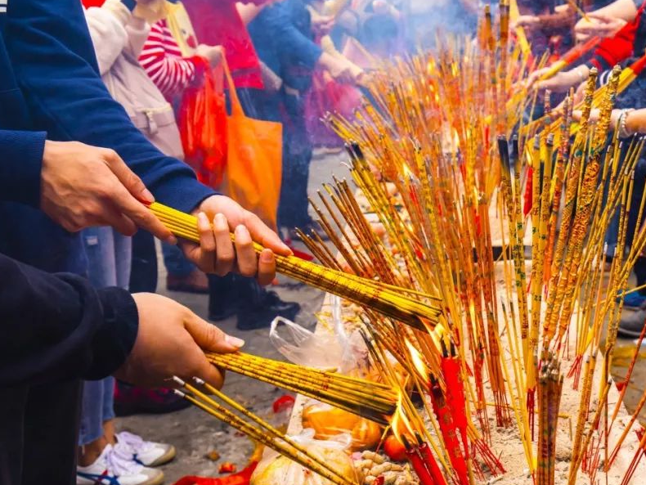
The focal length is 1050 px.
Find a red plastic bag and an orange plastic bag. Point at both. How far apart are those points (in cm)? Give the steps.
Red plastic bag: at (204, 128), depth ≈ 273.0 cm
Orange plastic bag: at (253, 161), depth ≈ 284.7 cm
Gap in the image plane ≈ 13.0 cm
Depth gap = 284.7 − 273.0 = 11.7 cm
Distance = √(gap in the image plane² + depth gap²) = √(13.0² + 11.7²) = 17.5 cm
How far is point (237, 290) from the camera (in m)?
3.17
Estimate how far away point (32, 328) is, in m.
1.34
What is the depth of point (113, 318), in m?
1.42
